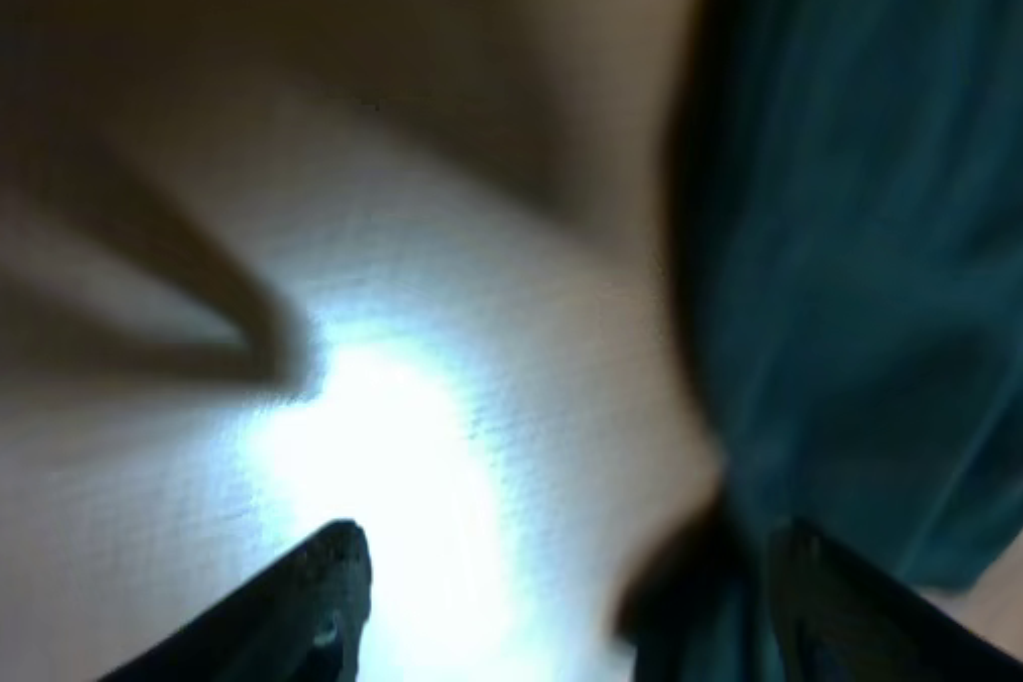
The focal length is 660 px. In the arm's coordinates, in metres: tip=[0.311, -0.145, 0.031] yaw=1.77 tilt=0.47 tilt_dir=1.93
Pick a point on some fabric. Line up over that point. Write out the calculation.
Fabric: at (943, 140)
Where the gripper would land: (468, 417)
Offset right in the image ≈ 0.125 m
Offset up in the image ≈ 0.048 m
Image right, in the arm's axes = (cos(yaw), sin(yaw)) = (cos(1.77), sin(1.77)) = (-0.198, 0.980)
Image up, in the arm's axes = (-sin(yaw), cos(yaw)) = (-0.980, -0.198)
Move = offset right × image right + offset up × image up = 0.125 × (-0.198, 0.980) + 0.048 × (-0.980, -0.198) = (-0.072, 0.113) m
Goal = tip + move = (0.311, -0.145) + (-0.072, 0.113) = (0.239, -0.032) m
Distance to move = √((-0.072)² + 0.113²) = 0.134 m
Lined up before moving (within 0.02 m)? 0.134 ≥ 0.02, so no
